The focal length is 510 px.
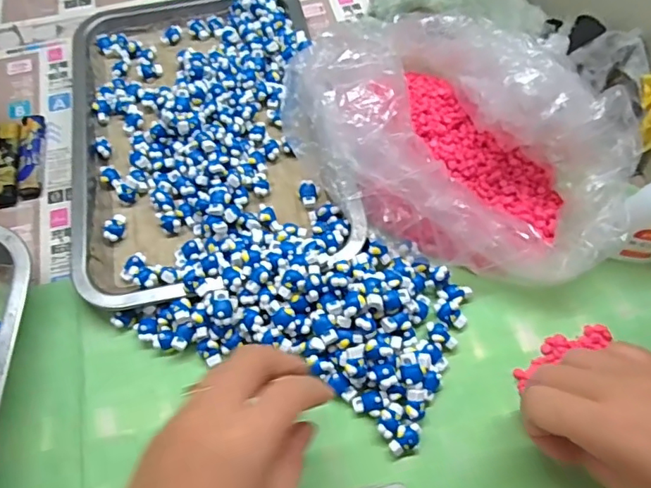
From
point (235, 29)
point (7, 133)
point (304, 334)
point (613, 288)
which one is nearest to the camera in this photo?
point (304, 334)

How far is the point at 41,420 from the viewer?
0.298 m

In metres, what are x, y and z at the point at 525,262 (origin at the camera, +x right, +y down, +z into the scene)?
(0.128, 0.013, 0.346)

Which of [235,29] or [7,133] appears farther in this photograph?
[235,29]

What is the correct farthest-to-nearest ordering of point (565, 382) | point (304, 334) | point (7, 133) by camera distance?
point (7, 133)
point (304, 334)
point (565, 382)

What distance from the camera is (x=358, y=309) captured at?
0.318 meters

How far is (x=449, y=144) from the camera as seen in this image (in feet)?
1.294

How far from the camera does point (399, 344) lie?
32.6cm

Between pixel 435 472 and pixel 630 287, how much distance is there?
0.608 feet

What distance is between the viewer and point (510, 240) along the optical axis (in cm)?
34.6

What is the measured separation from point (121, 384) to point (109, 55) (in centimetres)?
31.3

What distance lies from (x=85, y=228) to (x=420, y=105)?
0.270 meters

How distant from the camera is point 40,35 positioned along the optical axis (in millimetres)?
481

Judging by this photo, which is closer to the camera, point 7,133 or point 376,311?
point 376,311

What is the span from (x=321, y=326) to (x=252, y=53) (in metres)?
0.265

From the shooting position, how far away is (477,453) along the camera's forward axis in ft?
1.010

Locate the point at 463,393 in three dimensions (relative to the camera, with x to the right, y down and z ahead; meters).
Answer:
(0.085, 0.095, 0.325)

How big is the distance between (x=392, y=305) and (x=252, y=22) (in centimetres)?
30.5

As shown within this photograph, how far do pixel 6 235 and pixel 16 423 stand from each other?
0.413 ft

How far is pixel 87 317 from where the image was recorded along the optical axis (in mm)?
339

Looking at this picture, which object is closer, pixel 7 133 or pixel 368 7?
pixel 7 133

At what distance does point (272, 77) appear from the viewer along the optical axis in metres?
0.443

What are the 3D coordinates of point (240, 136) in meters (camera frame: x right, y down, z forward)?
(-0.070, -0.085, 0.406)
